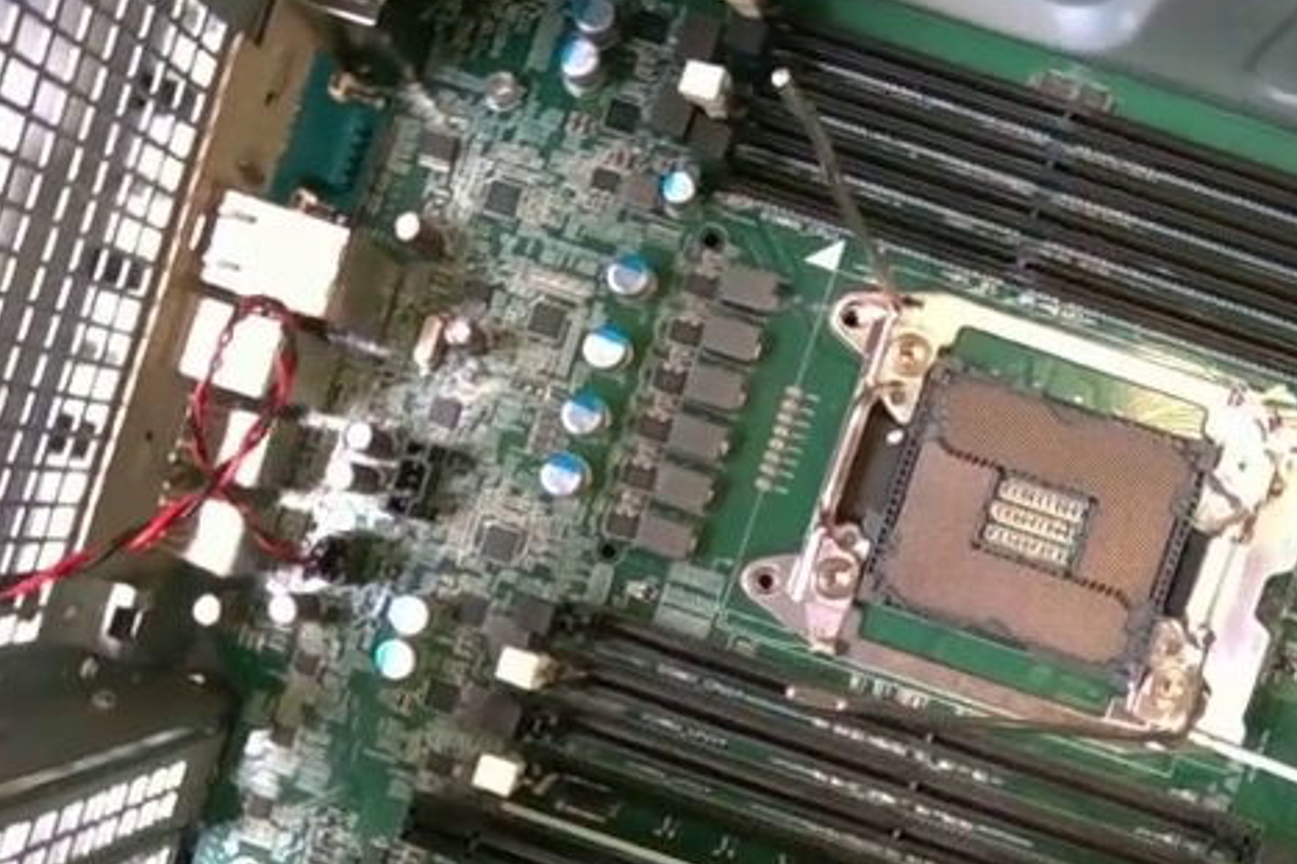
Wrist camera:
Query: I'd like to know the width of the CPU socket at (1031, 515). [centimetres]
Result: 8.6 cm
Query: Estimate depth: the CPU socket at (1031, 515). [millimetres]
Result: 220 mm
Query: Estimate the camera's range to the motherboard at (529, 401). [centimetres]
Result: 22.3 cm
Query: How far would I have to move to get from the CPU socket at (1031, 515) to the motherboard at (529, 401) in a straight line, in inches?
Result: 4.1 in
